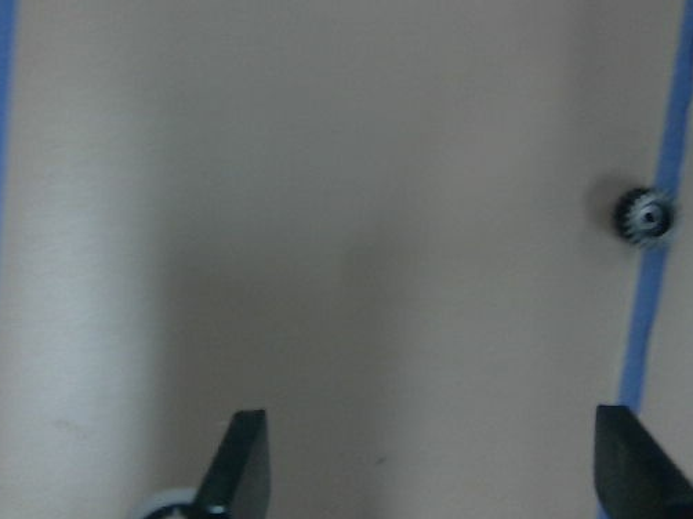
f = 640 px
the bearing gear est. width ... 2.4 cm
